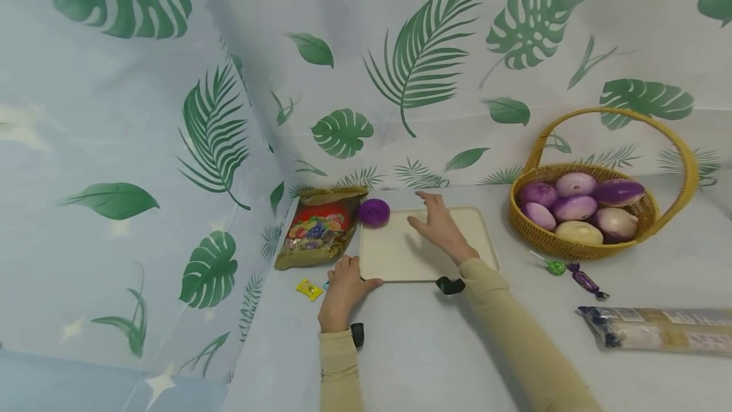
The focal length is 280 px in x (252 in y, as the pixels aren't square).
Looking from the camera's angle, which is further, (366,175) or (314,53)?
(366,175)

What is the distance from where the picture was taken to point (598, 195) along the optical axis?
58.3cm

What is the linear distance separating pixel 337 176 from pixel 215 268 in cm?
42.0

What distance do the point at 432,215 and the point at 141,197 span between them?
0.475 m

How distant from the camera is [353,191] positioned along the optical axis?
2.473ft

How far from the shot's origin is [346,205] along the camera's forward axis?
2.327 ft

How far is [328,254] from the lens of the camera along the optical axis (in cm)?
63.3

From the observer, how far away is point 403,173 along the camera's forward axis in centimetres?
76.0

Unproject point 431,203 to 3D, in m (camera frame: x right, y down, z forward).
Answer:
(0.162, -0.007, 0.587)

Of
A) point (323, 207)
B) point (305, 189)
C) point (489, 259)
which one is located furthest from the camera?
point (305, 189)

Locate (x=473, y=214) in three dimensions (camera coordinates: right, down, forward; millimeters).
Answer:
(298, 22, 694)

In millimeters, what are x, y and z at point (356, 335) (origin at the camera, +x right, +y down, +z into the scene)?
(4, 271, 523)

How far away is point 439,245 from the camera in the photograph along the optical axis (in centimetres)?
51.7

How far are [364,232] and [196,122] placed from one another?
45.5 centimetres

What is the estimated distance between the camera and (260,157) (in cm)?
58.5

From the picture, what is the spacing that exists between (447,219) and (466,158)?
8.45 inches

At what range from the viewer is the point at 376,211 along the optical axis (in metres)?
0.671

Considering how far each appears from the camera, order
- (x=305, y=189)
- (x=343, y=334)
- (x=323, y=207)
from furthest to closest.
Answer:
(x=305, y=189)
(x=323, y=207)
(x=343, y=334)

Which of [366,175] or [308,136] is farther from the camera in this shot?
[366,175]

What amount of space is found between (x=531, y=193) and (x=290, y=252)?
0.583 metres

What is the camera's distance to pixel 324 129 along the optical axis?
629 millimetres

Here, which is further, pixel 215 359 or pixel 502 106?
pixel 502 106

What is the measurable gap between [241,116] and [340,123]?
220mm
